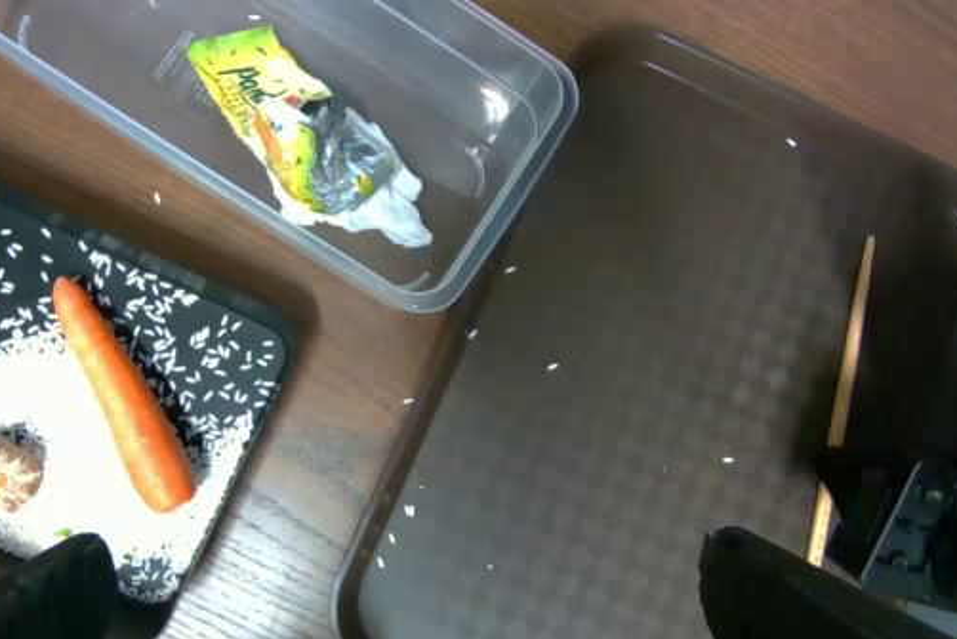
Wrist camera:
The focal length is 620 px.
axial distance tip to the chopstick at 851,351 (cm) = 26
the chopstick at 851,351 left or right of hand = right
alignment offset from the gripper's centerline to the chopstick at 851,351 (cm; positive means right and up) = 27, -9
